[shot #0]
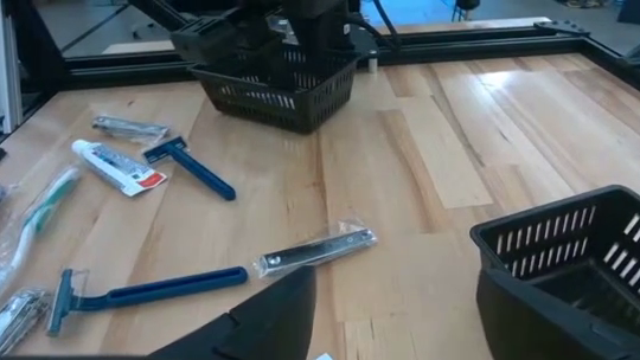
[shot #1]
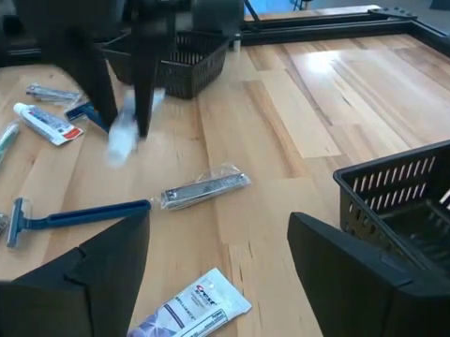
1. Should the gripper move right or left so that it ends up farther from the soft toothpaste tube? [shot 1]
right
